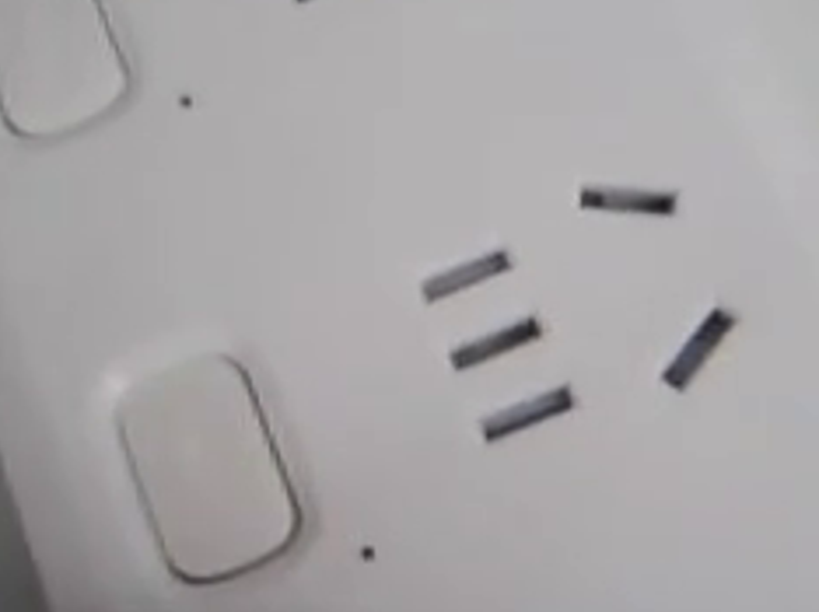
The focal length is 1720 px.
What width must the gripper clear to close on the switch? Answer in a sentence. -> Edge to edge, the switch spans 11 mm.
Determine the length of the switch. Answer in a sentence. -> The longest measurement of the switch is around 16 mm.
